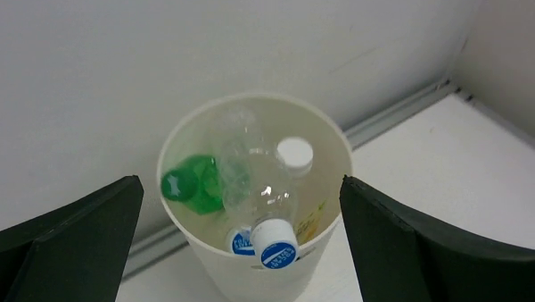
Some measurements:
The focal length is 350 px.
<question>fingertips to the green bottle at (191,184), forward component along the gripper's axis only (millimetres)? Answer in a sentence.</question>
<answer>Depth-wise, along the approach, the green bottle at (191,184) lies in front of the fingers by 104 millimetres.</answer>
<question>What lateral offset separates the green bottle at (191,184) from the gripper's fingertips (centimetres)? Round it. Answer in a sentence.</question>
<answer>The left-right offset of the green bottle at (191,184) with respect to the end effector is 5 centimetres left.</answer>
